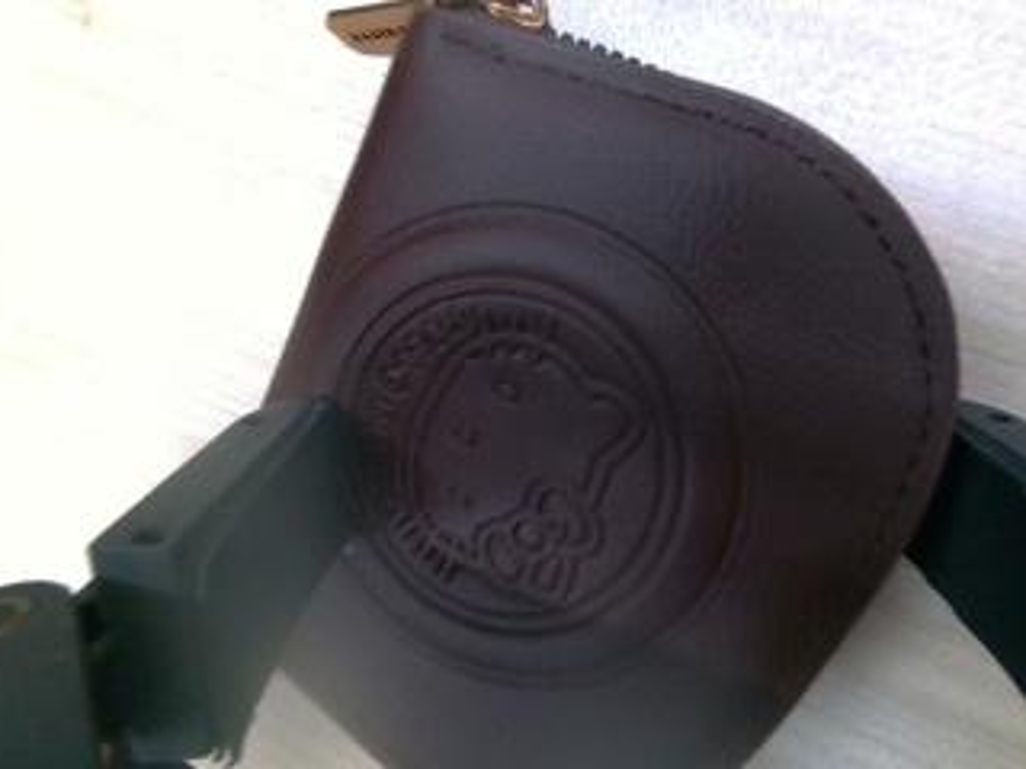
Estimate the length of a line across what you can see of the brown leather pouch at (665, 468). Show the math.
Physical span ≈ 8.5 cm
Endpoints: (293, 330), (897, 554)
Apparent span = √((897 − 293)² + (554 − 330)²) = 644 px
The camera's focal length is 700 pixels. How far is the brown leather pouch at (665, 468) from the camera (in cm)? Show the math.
Distance from the camera = focal length × physical span ÷ apparent span = 700 × 8.5 ÷ 644 = 9.2 cm
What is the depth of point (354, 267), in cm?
9.4
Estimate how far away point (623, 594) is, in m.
0.090
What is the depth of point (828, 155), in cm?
7.6
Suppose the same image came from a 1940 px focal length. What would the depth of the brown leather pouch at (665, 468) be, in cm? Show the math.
Distance from the camera = focal length × physical span ÷ apparent span = 1940 × 8.5 ÷ 644 = 25.6 cm
